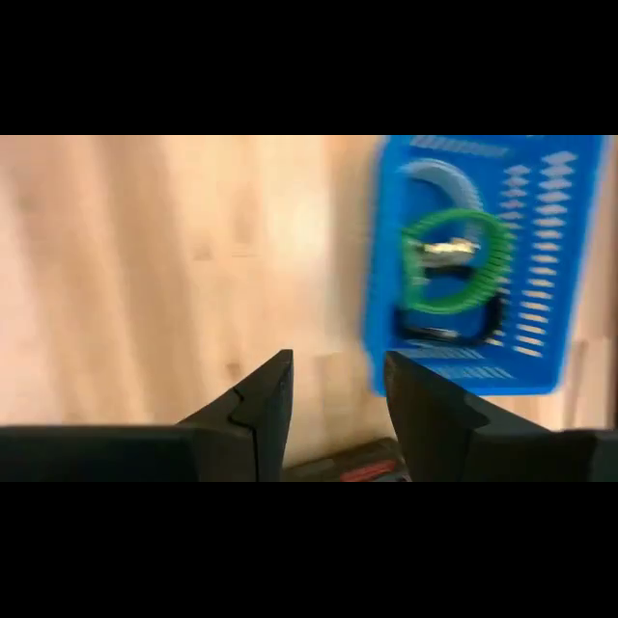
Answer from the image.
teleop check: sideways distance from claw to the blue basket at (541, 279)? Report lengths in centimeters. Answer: right by 12.4 cm
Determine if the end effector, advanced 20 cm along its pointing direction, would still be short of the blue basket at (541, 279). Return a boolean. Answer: false
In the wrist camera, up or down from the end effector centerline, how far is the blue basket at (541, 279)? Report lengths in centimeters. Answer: up by 0.9 cm
